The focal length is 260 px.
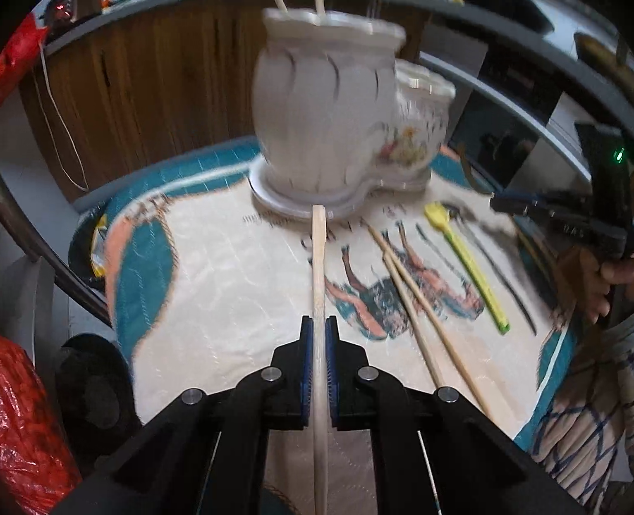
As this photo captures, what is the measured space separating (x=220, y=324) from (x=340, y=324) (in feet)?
0.250

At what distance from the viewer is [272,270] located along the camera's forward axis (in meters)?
0.173

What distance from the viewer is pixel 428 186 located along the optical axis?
26.0 cm

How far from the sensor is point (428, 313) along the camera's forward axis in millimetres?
167

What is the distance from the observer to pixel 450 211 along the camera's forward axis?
0.239 m

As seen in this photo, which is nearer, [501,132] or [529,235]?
[529,235]

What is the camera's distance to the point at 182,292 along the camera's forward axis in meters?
0.153

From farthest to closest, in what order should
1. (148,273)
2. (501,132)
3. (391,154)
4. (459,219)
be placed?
(501,132) → (459,219) → (391,154) → (148,273)

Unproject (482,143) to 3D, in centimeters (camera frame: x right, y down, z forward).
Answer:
(38.7, -27.2, 46.4)

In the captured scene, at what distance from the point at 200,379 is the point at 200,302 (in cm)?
5.0

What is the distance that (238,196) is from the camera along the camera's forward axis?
208 mm

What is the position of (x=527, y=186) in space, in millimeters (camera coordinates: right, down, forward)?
(458, -160, 399)

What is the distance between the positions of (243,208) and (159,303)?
101mm

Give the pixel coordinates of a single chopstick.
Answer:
(319, 265)

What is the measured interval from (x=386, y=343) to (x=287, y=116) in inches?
5.88

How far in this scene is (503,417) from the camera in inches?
4.78

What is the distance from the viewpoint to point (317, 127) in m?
0.128

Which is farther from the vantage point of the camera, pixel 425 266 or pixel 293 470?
pixel 425 266
